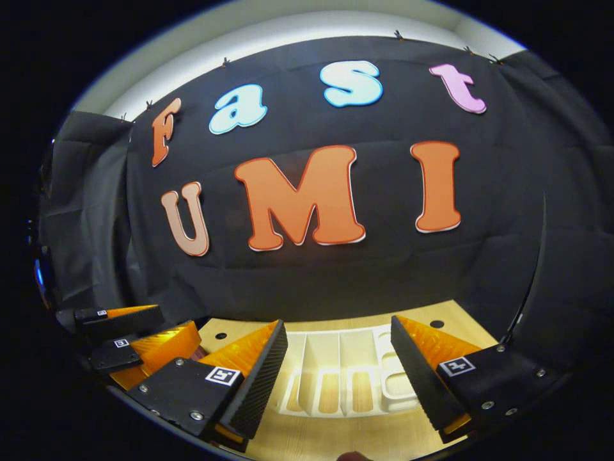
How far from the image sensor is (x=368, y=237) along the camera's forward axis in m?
0.571

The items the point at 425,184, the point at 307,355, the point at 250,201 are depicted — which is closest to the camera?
the point at 307,355

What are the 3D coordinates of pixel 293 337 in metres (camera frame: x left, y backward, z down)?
(0.040, -0.441, 0.294)

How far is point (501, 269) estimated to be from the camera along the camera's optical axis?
535mm

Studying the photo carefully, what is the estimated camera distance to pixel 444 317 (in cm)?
58.1

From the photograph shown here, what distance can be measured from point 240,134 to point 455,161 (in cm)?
67.7

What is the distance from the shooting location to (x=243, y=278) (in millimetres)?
700

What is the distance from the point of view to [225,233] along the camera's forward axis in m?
0.652

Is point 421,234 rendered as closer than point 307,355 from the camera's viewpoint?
No

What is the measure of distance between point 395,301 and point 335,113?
74.6 centimetres

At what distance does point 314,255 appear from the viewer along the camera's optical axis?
0.615 meters

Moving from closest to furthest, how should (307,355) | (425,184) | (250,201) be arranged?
(307,355) < (425,184) < (250,201)

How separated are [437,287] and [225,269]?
79.7 centimetres

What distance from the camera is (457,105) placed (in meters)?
0.416

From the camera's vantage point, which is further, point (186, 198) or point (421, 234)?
point (186, 198)

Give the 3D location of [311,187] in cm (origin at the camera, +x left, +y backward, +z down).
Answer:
(-1.0, -55.4, -13.2)

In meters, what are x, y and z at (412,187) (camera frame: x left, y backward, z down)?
(-0.295, -0.514, -0.141)

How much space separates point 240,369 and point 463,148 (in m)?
0.743

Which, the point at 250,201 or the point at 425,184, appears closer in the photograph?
the point at 425,184

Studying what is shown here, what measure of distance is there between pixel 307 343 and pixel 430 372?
44.7 cm

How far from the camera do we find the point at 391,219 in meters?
0.546

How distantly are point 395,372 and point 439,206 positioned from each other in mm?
512

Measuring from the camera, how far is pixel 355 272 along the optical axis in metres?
0.621
